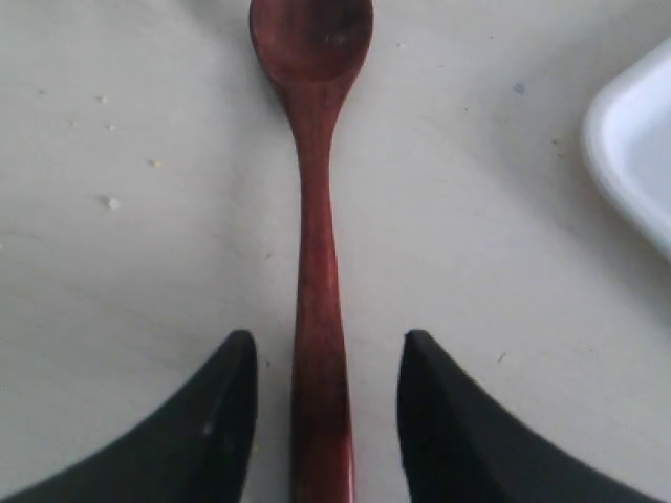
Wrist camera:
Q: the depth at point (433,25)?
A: 19.5 cm
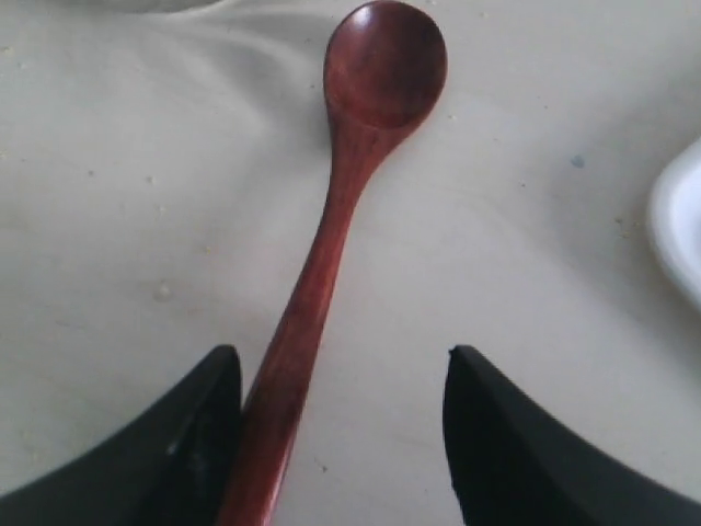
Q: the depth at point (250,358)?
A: 15.4 cm
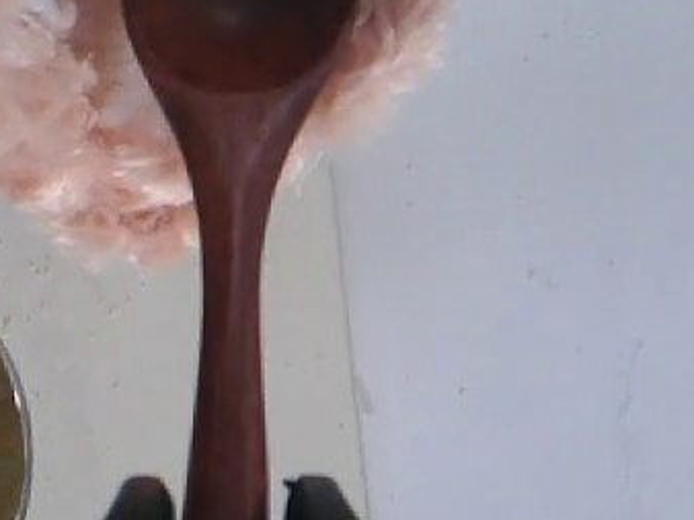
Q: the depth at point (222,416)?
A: 10.4 cm
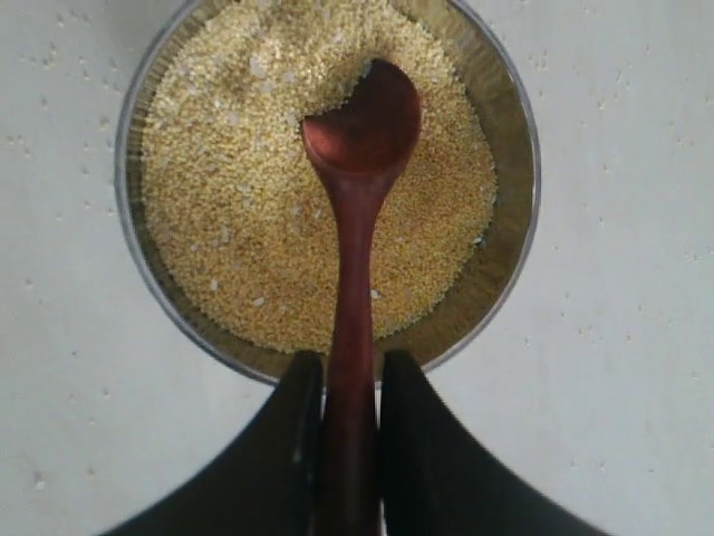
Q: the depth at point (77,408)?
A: 21.0 cm
